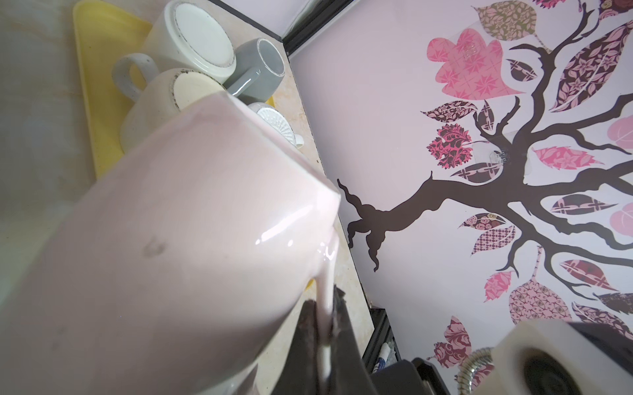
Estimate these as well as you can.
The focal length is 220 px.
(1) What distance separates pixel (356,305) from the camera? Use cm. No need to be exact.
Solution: 50 centimetres.
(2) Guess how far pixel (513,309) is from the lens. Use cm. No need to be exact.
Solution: 45 centimetres.
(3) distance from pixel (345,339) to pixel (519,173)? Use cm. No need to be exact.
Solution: 51 centimetres.
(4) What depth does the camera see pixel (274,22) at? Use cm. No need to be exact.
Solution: 55 centimetres.
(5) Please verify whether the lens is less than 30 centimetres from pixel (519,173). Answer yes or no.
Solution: No.
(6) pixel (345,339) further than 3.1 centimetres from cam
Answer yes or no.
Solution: Yes.
